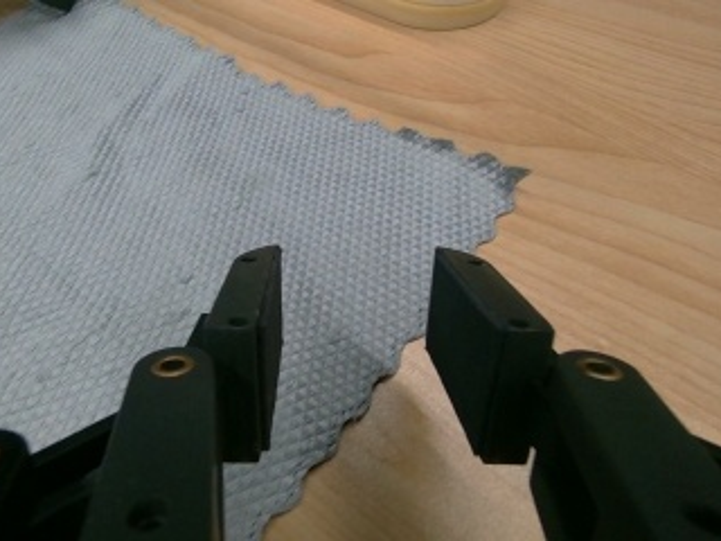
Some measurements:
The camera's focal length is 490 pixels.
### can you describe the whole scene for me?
a grey-blue cloth with zigzag edges and a bumpy texture is spread over a light wood-grain surface. two black gripper fingers reach in from the bottom, open and with a gap between them. part of a round, pale yellowish object shows at the top edge, and a bit of something dark is in the top left corner.

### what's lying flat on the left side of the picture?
a grey-blue textured cloth

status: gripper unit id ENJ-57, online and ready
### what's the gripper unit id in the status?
the gripper unit id is ENJ-57.

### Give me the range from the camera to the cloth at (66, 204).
15.1 cm, roughly.

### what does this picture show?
an open black gripper over a grey-blue textured cloth on a wood-grain surface.

